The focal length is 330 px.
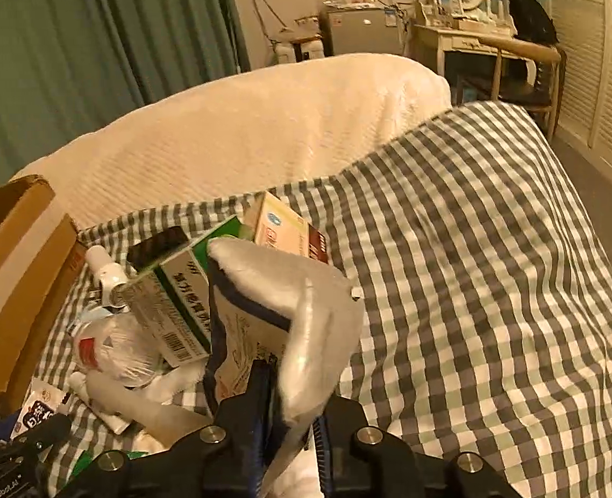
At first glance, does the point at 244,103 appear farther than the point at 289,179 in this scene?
Yes

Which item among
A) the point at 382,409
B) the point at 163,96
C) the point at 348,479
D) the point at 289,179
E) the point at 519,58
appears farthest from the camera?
the point at 163,96

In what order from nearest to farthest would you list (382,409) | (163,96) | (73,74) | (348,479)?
(348,479) → (382,409) → (73,74) → (163,96)

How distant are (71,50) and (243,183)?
6.139 feet

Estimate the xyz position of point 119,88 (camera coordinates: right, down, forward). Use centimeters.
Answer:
(-126.4, -115.7, 185.5)

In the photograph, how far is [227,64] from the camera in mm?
2006

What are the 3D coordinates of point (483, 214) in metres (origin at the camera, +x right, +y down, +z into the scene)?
(0.142, -0.031, 0.239)

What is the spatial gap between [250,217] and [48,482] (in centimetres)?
27.0

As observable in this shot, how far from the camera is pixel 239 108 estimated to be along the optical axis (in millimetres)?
513

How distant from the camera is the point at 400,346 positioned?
0.680 ft

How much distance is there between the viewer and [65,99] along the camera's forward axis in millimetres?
1293

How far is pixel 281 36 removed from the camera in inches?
65.87

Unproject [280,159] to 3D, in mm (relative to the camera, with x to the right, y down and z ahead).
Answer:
(-34, -126, 454)

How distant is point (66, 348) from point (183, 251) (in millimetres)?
246

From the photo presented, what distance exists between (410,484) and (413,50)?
7.523 feet

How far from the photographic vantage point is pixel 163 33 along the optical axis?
177.7 cm

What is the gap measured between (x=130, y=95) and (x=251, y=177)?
86.80 inches

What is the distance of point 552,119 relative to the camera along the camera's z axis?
61.43 inches

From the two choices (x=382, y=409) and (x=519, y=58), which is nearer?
(x=382, y=409)

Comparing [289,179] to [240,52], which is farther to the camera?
[240,52]

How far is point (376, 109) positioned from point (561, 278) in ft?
1.30

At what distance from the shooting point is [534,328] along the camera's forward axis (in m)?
0.17

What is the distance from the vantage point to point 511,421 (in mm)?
133
